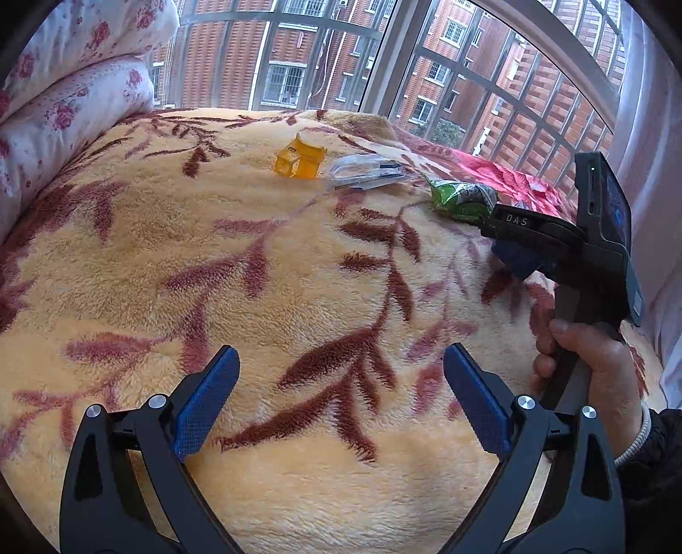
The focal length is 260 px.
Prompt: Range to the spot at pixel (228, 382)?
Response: 0.097 m

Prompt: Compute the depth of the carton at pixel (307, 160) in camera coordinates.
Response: 0.236 m

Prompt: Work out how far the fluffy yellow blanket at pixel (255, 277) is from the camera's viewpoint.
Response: 0.152 m

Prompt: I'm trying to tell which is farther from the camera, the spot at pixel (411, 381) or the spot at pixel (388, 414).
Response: the spot at pixel (411, 381)

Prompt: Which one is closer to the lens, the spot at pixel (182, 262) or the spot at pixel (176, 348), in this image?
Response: the spot at pixel (176, 348)

